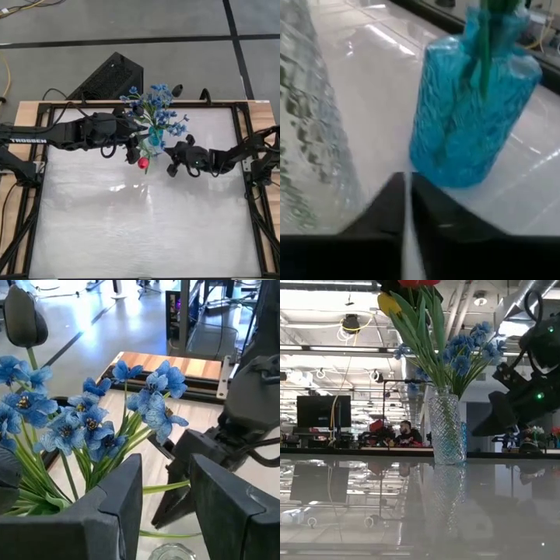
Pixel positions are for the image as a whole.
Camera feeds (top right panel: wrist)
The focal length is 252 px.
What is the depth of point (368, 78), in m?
0.276
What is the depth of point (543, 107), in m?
0.259
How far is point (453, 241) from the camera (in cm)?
5.5
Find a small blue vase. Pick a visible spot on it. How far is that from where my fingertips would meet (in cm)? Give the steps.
Where the fingertips would meet: at (408, 183), depth ≈ 10.9 cm
Small blue vase: at (470, 109), depth ≈ 14.3 cm
Ahead = object depth − fingertip depth = 14.3 − 10.9 = 3.4 cm
Right of the fingertips ≈ 3.9 cm
Down from the fingertips ≈ -3.6 cm
Total distance = √(ahead² + right² + down²) = √(3.4² + 3.9² + (-3.6)²) = 6.3 cm
